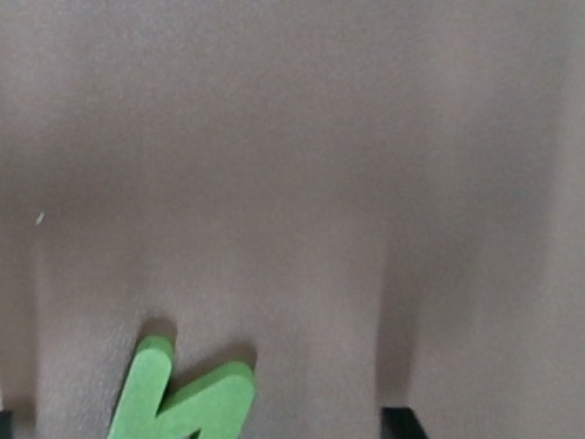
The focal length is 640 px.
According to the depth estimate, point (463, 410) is 169 mm from the camera.
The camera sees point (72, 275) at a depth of 147 mm.
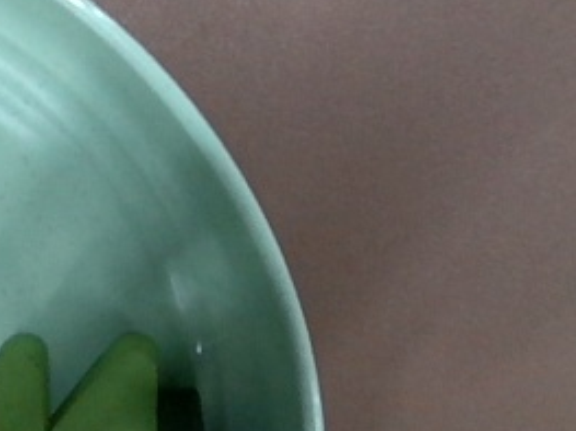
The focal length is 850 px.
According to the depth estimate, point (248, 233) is 136 mm from the camera.
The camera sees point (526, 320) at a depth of 171 mm.
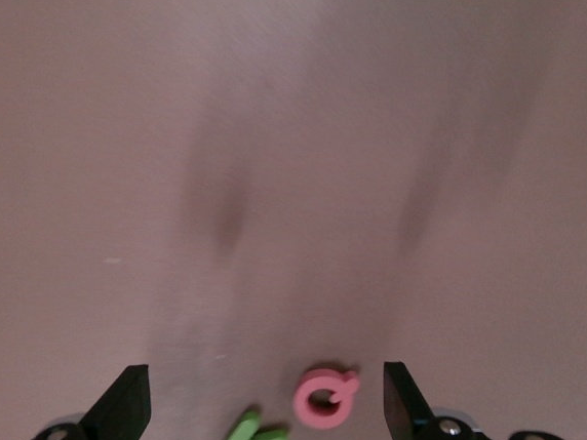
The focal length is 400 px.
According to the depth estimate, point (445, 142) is 201 mm from the camera.
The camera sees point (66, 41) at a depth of 190 mm.
